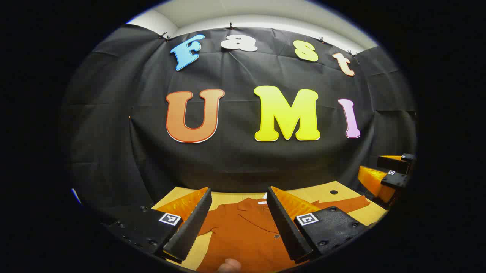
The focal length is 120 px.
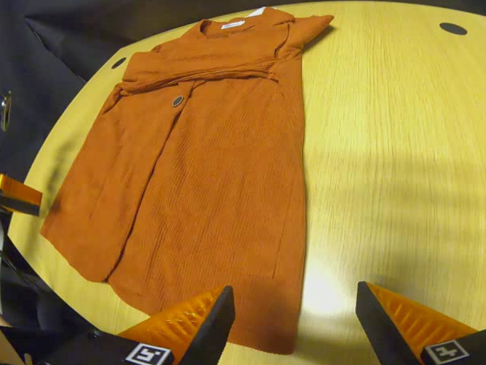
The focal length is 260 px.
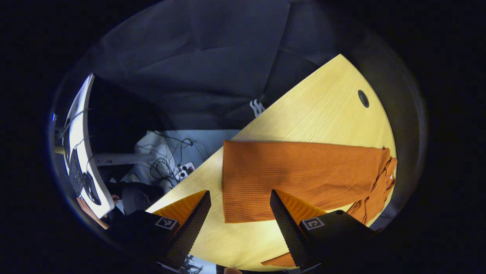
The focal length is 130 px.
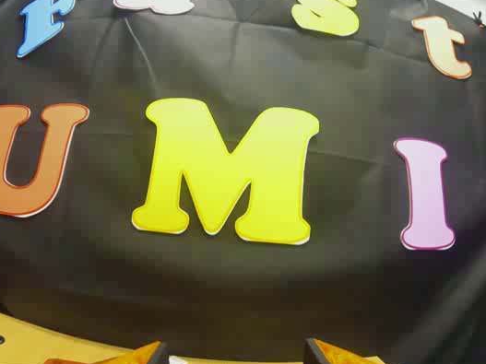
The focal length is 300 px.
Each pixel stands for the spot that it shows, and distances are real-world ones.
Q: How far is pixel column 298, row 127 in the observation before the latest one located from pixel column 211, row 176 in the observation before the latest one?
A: Just about 152 mm.
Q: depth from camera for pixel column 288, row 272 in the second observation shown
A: Depth: 199 mm.
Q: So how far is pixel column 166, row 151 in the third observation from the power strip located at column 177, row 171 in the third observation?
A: Around 179 mm.
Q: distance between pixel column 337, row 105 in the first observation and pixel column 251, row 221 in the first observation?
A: They're about 840 mm apart.
